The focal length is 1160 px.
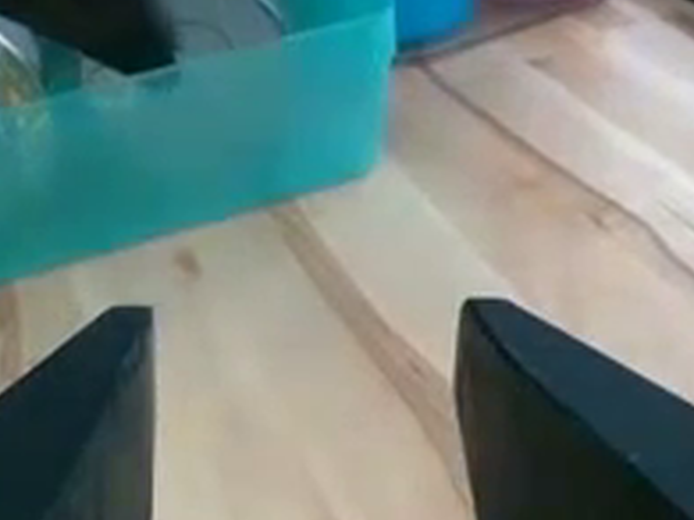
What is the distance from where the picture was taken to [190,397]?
0.350 m

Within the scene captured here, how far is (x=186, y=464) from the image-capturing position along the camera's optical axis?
1.073ft

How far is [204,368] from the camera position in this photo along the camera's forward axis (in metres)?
0.360

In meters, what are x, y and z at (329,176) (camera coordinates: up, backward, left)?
(0.032, -0.439, 0.008)

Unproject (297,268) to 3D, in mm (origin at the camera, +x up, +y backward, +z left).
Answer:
(-3, -403, 18)

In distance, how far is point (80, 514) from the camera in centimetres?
7.1

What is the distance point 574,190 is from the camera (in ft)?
1.416

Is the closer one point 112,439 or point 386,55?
point 112,439

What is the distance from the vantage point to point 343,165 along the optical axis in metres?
0.437

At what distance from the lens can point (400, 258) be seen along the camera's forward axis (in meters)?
0.403

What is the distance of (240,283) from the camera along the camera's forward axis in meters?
0.397

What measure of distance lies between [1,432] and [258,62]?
32.5cm

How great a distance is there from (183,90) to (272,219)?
0.219 ft

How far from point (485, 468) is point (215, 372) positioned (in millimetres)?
266

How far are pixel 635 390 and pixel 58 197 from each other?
32.9cm

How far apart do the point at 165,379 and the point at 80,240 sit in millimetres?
78

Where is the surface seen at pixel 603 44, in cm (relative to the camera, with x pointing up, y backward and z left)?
(9.8, -53.0, -11.4)

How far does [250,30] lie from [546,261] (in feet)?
0.443

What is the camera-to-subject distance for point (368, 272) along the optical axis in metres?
0.398

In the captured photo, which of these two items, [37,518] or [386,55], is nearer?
[37,518]
